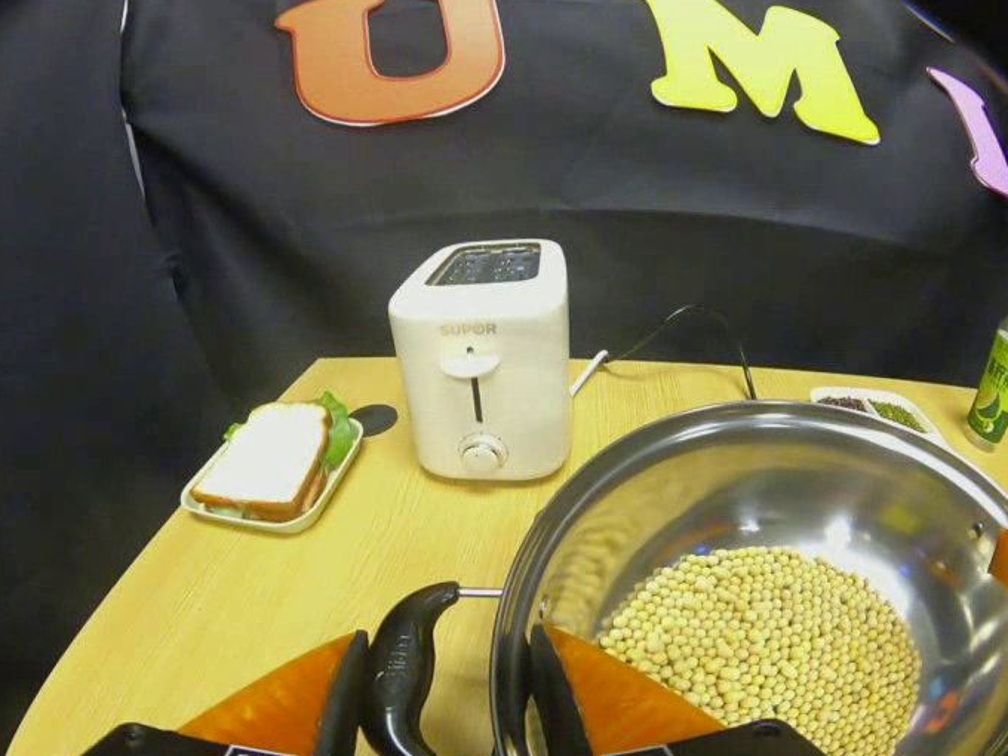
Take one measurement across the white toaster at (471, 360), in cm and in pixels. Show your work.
Actual size ≈ 11.1 cm
Edge pixels: (399, 363), (568, 357)
Size in the image = √((568 - 399)² + (363 - 357)²) = 169 px
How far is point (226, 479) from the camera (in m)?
0.317
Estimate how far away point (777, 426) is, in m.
0.205
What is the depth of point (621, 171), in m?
0.466
